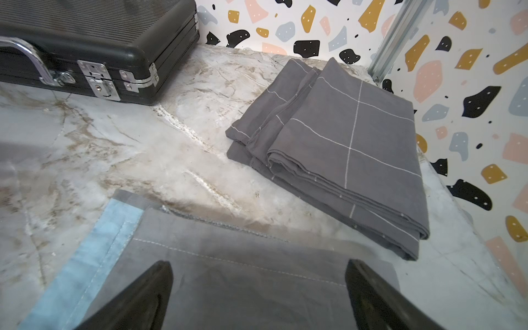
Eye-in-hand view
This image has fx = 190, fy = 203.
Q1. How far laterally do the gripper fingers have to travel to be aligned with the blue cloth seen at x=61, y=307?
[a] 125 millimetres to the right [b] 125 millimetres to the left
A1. [b] 125 millimetres to the left

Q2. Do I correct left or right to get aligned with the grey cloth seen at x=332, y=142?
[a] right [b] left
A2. [a] right

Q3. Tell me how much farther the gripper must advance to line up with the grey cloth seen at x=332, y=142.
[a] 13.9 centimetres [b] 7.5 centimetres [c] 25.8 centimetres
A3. [a] 13.9 centimetres

